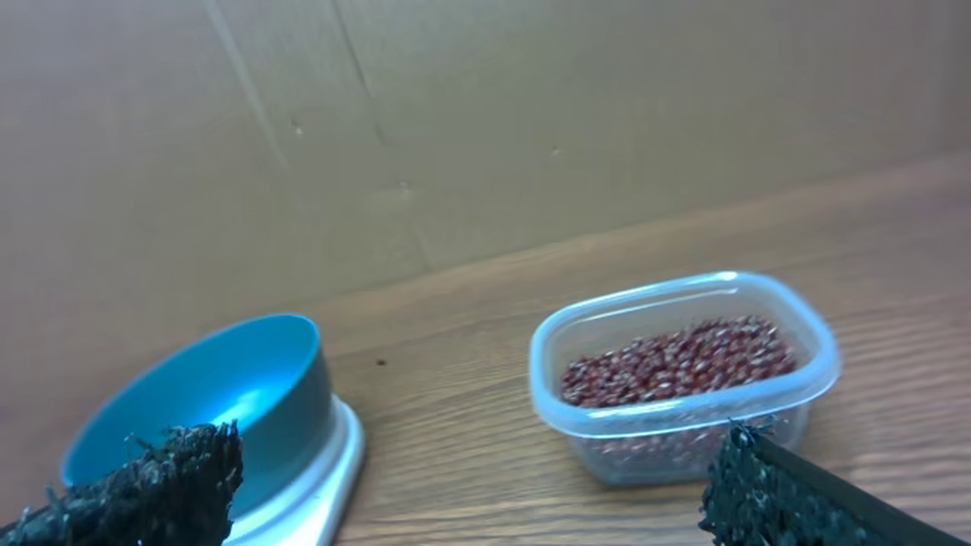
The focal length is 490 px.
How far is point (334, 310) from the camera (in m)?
0.638
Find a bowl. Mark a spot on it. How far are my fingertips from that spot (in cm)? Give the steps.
Where the fingertips would meet: pixel (480, 451), depth ≈ 9.5 cm
Bowl: pixel (648, 442), depth ≈ 25.1 cm
Forward = object depth − fingertip depth = 25.1 − 9.5 = 15.6 cm
Right of the fingertips ≈ 8.6 cm
Down from the fingertips ≈ 5.3 cm
Distance = √(forward² + right² + down²) = √(15.6² + 8.6² + 5.3²) = 18.6 cm
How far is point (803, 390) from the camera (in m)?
0.228
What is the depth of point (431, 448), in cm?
36.3
